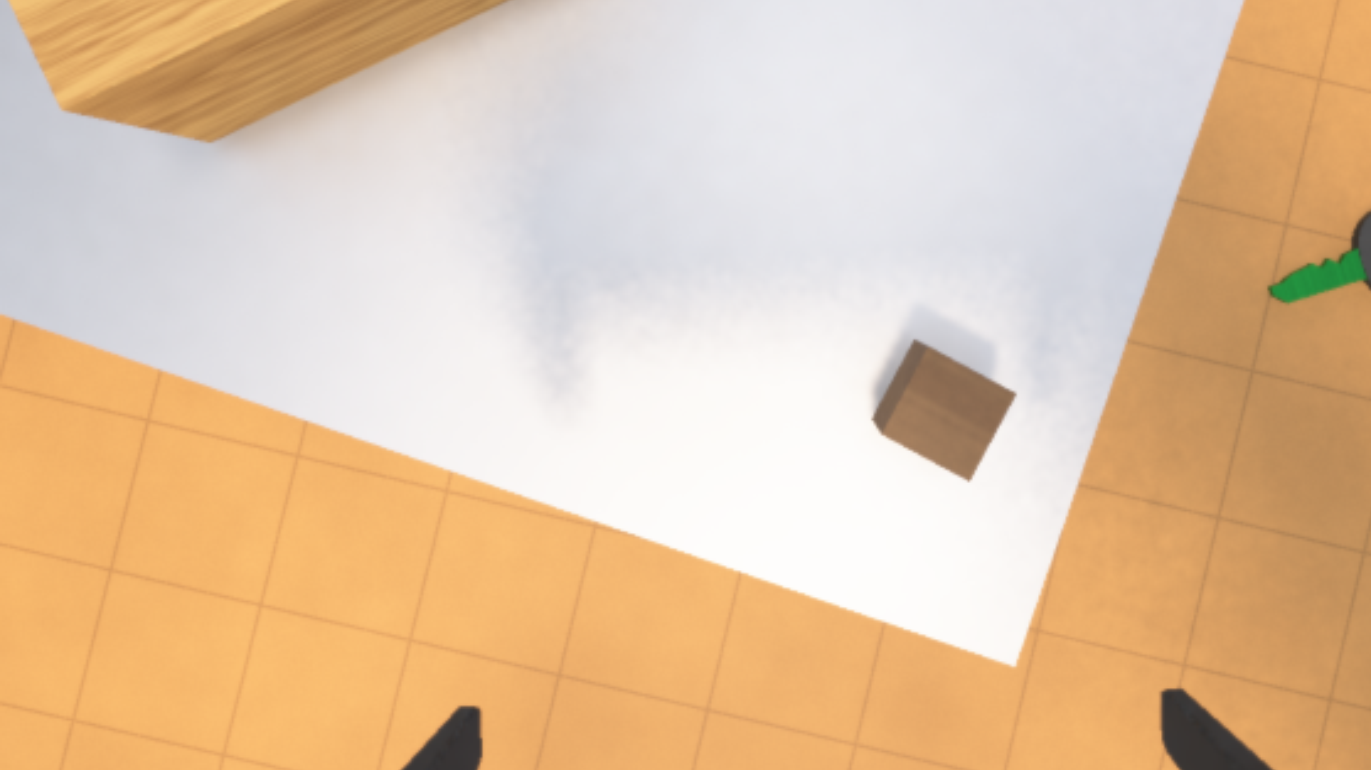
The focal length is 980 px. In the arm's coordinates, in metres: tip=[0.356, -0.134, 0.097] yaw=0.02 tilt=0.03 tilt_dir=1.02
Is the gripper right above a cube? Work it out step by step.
Cube: at (941, 409)
Where the gripper would land: (802, 541)
Error right in the picture: about 0.033 m
Error up in the picture: about 0.035 m
Picture right, in the arm's axes = (cos(yaw), sin(yaw)) = (cos(0.02), sin(0.02)) = (1.000, 0.020)
Picture up, in the arm's axes = (-sin(yaw), cos(yaw)) = (-0.020, 1.000)
Move = error right * picture right + error up * picture up = 0.033 * (1.000, 0.020) + 0.035 * (-0.020, 1.000) = (0.032, 0.036) m
Goal = tip + move = (0.356, -0.134) + (0.032, 0.036) = (0.388, -0.098) m
Distance to move = sqrt(0.032^2 + 0.036^2) = 0.048 m
Lined up (within 0.02 m)? 0.048 >= 0.02, so no
